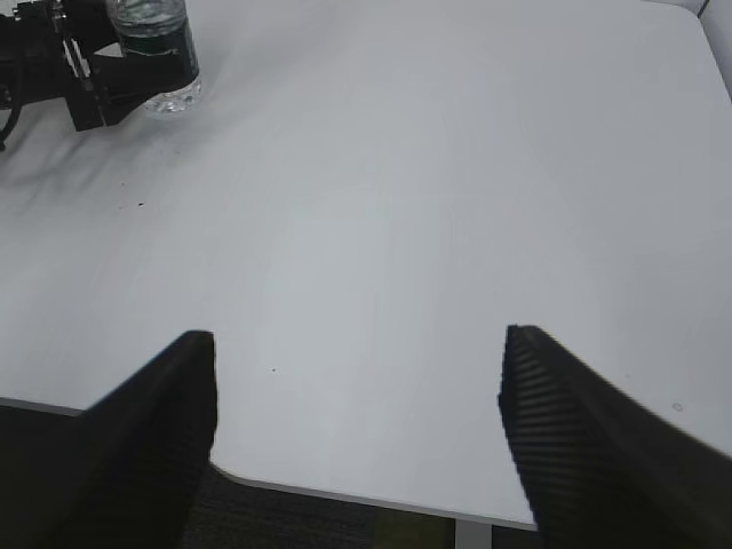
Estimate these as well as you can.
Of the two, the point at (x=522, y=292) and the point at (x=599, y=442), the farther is the point at (x=522, y=292).
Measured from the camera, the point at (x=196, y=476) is 10.7 cm away.
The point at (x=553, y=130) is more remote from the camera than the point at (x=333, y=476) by 18.6 cm.
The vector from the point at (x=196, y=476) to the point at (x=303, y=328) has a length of 27.4 cm.
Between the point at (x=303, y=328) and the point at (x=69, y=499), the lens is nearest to the point at (x=69, y=499).
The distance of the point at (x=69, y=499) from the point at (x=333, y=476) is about 28.0 cm.
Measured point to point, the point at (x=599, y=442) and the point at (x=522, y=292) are 33.8 cm apart.
